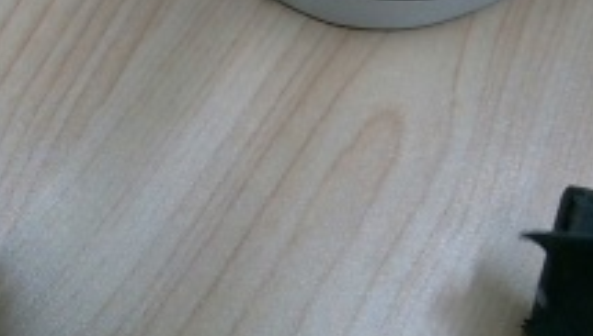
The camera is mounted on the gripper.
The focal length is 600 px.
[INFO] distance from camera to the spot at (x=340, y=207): 10.7 centimetres.
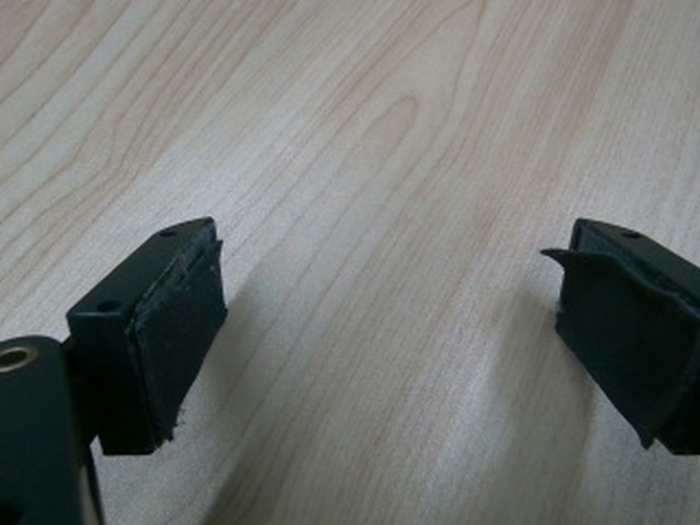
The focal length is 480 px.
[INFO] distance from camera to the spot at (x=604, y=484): 9.4 centimetres.
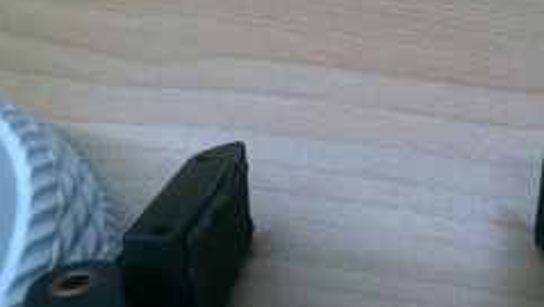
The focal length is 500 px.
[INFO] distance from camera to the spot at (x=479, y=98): 12.3 centimetres.
